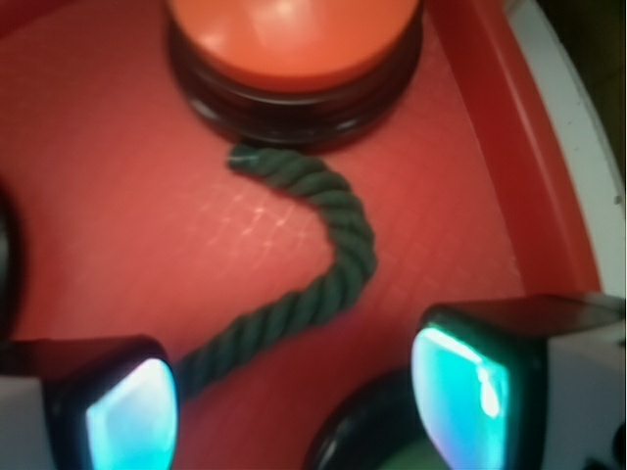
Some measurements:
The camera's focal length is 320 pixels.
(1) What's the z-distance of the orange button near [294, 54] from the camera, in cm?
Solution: 8.2
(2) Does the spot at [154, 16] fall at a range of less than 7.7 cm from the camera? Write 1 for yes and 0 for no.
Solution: 0
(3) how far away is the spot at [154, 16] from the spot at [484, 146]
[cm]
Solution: 13.4
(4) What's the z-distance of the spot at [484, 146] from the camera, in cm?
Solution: 11.1
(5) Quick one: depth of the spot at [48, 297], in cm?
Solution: 10.6
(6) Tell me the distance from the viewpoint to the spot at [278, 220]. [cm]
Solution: 10.9
